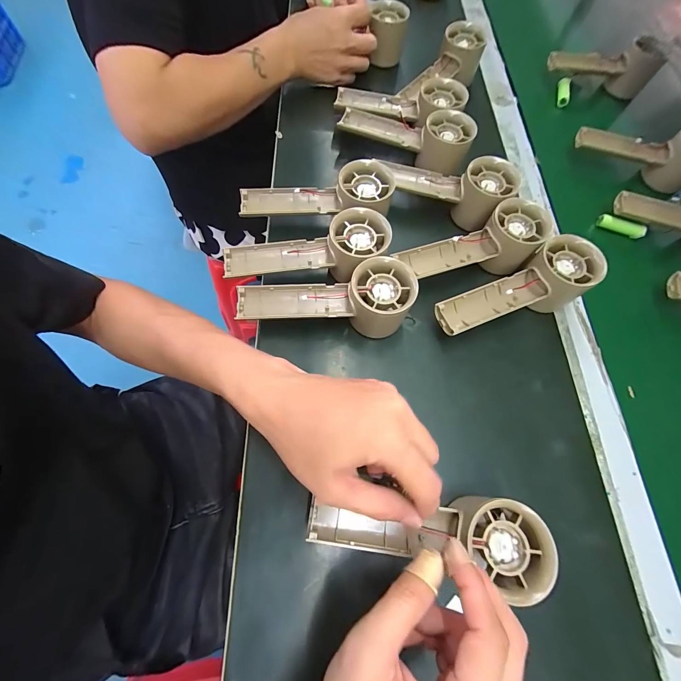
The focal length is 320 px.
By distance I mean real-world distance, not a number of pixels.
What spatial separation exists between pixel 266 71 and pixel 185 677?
110.8cm

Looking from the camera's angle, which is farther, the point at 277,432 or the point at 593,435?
the point at 593,435

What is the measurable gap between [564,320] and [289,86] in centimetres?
47.4

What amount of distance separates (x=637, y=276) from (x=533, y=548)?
376 millimetres

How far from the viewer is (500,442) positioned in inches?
11.24

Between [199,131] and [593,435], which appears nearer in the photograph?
[593,435]

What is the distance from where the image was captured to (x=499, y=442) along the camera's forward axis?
0.938 ft

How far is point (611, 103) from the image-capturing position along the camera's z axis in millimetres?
513

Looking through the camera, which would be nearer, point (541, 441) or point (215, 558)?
point (541, 441)

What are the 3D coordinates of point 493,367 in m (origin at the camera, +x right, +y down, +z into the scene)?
(0.148, 0.026, 0.308)

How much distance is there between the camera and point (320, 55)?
0.411m

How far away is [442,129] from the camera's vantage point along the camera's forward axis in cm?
36.7

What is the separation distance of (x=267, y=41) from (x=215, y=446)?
511 millimetres

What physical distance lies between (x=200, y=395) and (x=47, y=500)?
0.677ft

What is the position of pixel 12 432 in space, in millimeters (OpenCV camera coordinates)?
(-239, 67, 232)

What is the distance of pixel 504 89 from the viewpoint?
1.604 feet

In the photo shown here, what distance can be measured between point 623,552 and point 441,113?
456 millimetres

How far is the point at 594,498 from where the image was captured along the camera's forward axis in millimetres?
267

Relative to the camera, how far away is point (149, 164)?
1.413m

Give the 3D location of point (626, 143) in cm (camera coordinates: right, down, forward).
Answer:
(37.4, -25.7, 41.6)

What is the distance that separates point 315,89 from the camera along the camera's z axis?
46.7 centimetres

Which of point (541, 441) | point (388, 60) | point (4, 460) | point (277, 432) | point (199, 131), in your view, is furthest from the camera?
point (388, 60)

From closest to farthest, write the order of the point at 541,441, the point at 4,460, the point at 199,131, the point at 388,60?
the point at 4,460
the point at 541,441
the point at 199,131
the point at 388,60
